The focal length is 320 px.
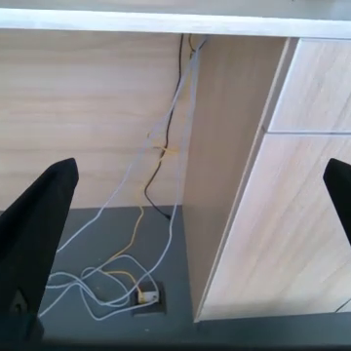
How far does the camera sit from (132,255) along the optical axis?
121.9cm

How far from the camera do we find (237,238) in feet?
2.083

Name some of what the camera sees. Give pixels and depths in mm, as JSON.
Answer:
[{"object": "cupboard fronts", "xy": [303, 214], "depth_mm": 581}]

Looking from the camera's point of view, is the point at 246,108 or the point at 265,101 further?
the point at 246,108

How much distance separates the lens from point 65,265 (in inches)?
46.65

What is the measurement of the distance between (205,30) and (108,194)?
1.021 metres

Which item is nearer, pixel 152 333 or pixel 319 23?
pixel 319 23

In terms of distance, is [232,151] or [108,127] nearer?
[232,151]

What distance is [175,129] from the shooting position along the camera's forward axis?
106.5 centimetres

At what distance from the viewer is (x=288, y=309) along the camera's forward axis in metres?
0.955

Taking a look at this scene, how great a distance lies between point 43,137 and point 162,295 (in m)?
0.663

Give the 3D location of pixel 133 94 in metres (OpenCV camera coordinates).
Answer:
(-0.124, -0.233, 0.972)

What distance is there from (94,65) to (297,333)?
1.007m

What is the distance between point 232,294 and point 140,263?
44.3 cm

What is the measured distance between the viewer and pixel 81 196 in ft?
4.260

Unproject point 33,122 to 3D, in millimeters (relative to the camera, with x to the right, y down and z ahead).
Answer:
(-438, -160, 1029)

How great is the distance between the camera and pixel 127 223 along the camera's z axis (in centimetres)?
129.8

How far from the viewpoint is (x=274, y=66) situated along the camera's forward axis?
40.0 cm
